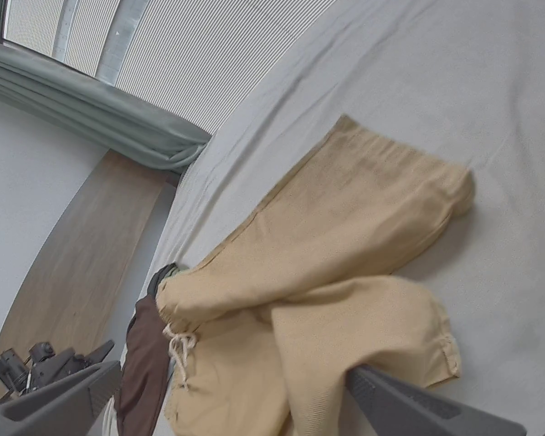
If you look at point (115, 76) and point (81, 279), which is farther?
point (115, 76)

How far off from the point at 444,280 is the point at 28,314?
1.140 metres

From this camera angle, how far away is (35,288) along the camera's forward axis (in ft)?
1.983

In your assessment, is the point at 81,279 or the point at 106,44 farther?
the point at 106,44

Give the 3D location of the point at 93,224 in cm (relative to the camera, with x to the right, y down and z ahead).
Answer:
(-82.4, 1.3, 89.8)

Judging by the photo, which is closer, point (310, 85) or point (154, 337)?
point (154, 337)

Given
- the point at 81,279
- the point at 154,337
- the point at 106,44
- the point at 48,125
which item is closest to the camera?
the point at 154,337

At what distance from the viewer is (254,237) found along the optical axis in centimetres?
37.3

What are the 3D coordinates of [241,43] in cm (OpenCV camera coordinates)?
(-11.1, -81.0, 96.0)

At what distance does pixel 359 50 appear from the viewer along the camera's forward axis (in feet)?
1.273

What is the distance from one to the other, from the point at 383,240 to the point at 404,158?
10.2cm

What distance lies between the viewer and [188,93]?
1.115 m

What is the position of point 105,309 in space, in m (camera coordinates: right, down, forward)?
(-0.669, 0.364, 0.759)

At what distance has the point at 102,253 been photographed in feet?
2.839

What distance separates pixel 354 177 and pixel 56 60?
1.628 meters

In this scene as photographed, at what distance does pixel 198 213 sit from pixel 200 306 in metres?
0.457

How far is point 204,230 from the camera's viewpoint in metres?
0.586

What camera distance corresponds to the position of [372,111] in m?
0.288

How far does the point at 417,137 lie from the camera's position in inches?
8.49

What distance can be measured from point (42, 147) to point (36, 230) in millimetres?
529

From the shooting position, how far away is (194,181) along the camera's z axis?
0.992 metres

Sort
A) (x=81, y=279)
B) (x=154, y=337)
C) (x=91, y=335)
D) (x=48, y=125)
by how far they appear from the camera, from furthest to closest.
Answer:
(x=48, y=125), (x=81, y=279), (x=91, y=335), (x=154, y=337)

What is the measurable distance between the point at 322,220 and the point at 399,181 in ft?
0.306
